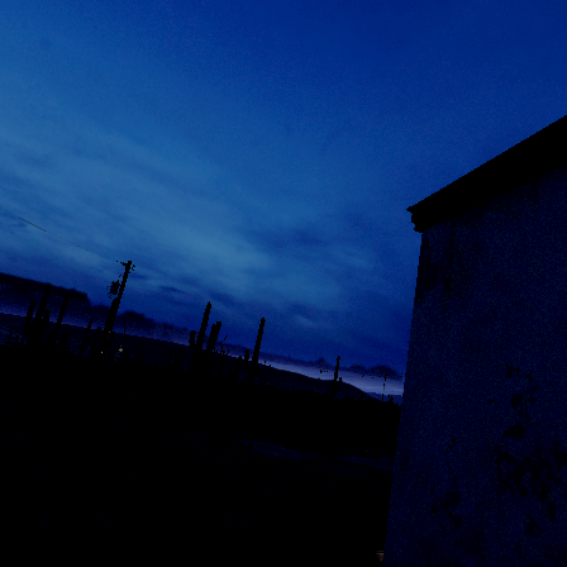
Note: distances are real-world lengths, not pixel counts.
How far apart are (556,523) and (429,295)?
185cm

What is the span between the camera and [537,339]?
2.20 m

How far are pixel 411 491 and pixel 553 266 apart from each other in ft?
6.34

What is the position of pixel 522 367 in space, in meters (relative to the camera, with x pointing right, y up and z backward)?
(1.43, -0.50, -2.26)

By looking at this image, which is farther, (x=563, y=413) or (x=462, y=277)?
(x=462, y=277)

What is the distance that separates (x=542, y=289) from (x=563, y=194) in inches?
23.2

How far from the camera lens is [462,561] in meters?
2.35

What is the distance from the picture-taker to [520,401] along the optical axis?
221cm

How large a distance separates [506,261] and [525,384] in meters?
0.83

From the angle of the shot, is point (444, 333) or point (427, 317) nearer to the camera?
point (444, 333)

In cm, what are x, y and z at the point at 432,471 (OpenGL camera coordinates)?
(109, -135, -280)

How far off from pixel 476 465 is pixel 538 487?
1.50 ft

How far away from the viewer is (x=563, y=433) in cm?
192

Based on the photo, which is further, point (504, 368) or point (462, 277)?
point (462, 277)

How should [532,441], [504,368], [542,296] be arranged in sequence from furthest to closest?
[504,368]
[542,296]
[532,441]

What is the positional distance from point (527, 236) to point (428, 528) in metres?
2.10

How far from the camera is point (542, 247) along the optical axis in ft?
7.62

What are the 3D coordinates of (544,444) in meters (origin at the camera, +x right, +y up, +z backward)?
(1.40, -0.86, -2.01)

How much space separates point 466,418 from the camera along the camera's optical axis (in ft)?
8.53

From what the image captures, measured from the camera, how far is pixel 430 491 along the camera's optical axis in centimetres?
276

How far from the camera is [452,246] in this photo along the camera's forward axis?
320cm

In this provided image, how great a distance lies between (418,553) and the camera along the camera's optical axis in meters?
2.74

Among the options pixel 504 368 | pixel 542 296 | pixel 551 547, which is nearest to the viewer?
pixel 551 547
